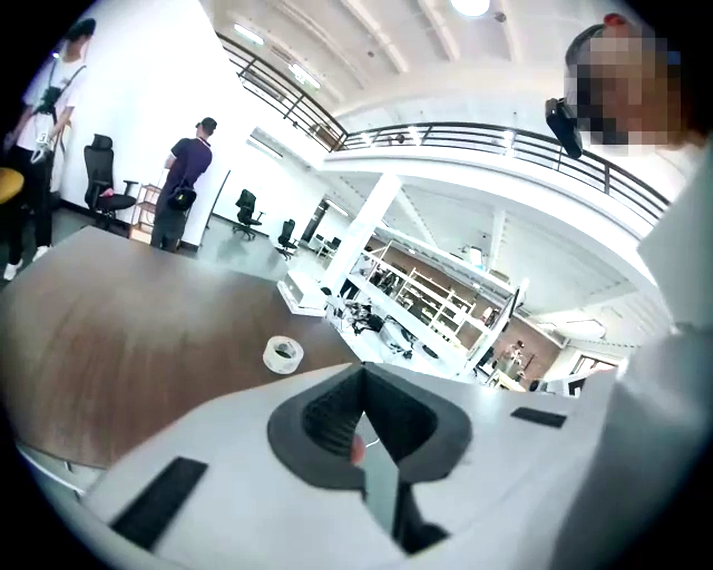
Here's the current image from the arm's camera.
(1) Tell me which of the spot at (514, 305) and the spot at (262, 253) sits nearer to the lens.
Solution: the spot at (514, 305)
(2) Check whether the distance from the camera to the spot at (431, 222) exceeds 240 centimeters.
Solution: yes
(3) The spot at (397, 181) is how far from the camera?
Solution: 236 centimeters
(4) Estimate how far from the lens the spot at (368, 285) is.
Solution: 259 centimeters
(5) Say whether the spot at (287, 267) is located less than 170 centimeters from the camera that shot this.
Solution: no
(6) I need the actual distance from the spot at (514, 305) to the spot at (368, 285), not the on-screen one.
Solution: 187 centimeters
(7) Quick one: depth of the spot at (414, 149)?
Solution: 196 centimeters
